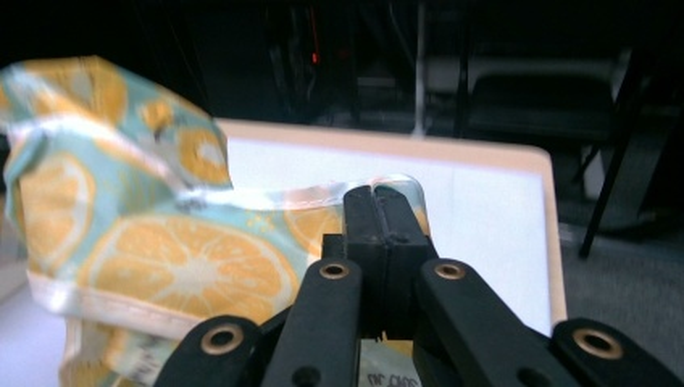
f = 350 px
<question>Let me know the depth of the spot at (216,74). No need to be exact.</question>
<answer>around 161 centimeters</answer>
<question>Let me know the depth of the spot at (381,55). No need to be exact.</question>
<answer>around 210 centimeters</answer>
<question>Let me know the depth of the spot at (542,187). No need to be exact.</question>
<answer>around 36 centimeters</answer>
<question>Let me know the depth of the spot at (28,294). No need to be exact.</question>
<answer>around 31 centimeters</answer>
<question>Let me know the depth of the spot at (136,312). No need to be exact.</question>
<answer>around 11 centimeters</answer>
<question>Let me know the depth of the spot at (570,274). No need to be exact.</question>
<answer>around 106 centimeters</answer>
